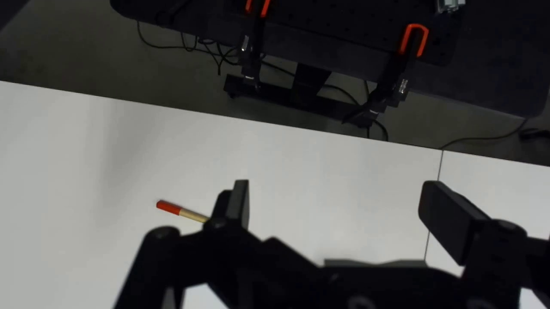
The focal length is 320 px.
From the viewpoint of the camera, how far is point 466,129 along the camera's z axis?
1.361 metres

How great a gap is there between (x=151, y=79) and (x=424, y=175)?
4.080ft

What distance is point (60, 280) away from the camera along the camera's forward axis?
0.637 metres

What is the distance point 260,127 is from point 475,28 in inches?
14.78

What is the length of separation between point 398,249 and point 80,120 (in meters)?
0.675

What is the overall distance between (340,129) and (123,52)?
104.0 cm

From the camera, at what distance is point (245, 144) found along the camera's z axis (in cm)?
61.8

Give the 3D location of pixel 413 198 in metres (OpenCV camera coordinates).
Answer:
(0.265, 0.084, 0.603)

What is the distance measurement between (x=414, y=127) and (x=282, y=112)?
22.59 inches

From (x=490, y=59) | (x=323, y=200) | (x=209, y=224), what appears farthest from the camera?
(x=323, y=200)

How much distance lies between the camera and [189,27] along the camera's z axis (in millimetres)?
446

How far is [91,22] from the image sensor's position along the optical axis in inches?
56.81

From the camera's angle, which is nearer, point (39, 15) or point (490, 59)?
point (490, 59)

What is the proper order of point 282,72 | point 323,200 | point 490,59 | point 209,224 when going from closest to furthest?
point 209,224, point 490,59, point 323,200, point 282,72

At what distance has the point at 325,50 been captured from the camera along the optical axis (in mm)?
440

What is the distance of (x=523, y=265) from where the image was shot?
91 millimetres

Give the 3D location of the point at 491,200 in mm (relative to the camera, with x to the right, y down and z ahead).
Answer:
(403, 85, 587)

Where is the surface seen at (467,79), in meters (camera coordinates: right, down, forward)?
(0.262, -0.104, 0.430)

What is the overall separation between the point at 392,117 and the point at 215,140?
3.232ft

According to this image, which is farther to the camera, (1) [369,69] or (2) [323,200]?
(2) [323,200]

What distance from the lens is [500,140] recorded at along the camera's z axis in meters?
1.344

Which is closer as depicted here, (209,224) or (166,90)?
(209,224)

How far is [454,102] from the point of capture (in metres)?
0.435
